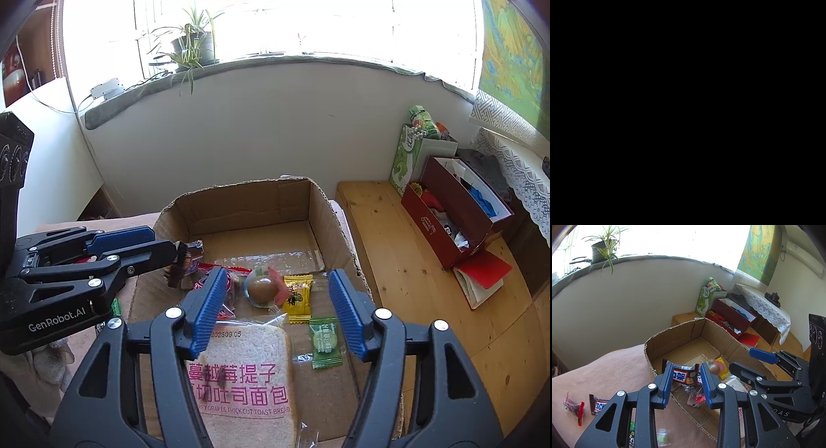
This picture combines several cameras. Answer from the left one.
the box at <247, 204> depth estimate ... 239 mm
the bar at <187, 264> ↔ the box at <247, 204> distance ... 107 mm
which nearer the point at <162, 138> vs the point at <439, 303> ... the point at <439, 303>
measured depth of the green candy at <325, 343> ... 149 mm
